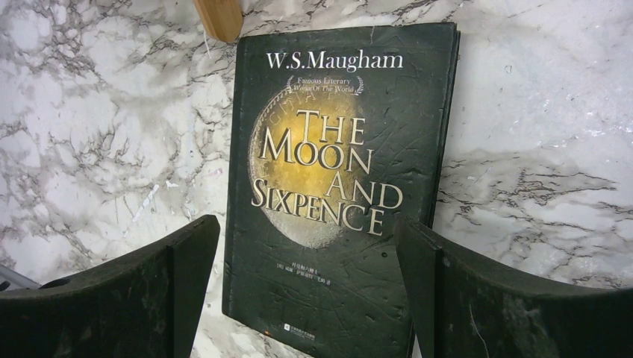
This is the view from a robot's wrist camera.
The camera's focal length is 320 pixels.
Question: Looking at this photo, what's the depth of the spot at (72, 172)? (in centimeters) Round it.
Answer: It's about 40 centimeters away.

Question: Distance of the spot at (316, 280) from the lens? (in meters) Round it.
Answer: Approximately 0.22 meters.

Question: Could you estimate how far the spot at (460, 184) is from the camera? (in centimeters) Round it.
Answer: 19 centimeters from the camera.

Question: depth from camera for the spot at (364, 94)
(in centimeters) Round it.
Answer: I'd say 19 centimeters.

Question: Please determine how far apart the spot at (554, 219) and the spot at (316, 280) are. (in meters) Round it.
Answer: roughly 0.14 meters

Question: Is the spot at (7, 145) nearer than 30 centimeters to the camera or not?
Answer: no

